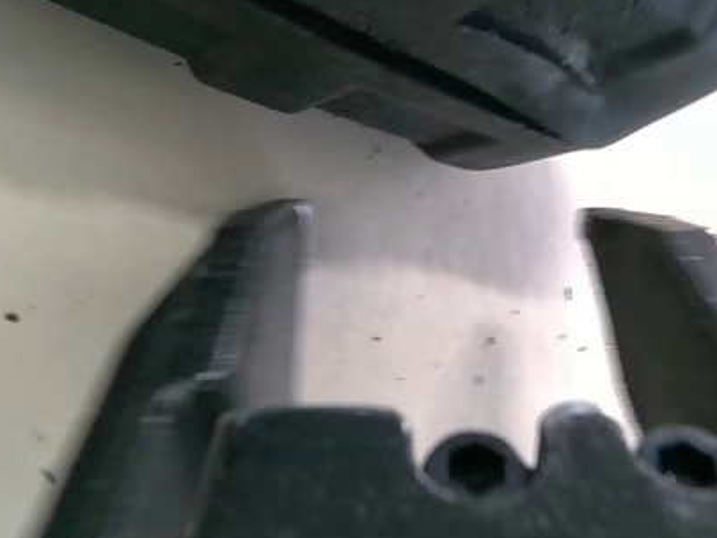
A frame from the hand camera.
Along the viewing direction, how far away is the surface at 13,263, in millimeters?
about 88mm
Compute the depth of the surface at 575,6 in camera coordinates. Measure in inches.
about 2.8in
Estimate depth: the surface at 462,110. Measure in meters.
about 0.093m
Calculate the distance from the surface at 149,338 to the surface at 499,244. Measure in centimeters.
about 7.9cm
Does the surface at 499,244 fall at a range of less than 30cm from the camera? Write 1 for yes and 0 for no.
1
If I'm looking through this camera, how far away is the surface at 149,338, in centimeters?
about 7.1cm
